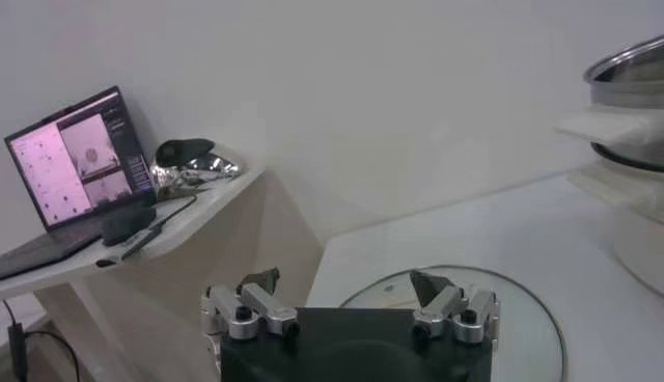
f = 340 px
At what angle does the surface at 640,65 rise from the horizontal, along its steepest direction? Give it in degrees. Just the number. 78
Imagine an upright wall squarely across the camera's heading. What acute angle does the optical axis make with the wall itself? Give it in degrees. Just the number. 73
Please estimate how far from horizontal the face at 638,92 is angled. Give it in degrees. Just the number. 81
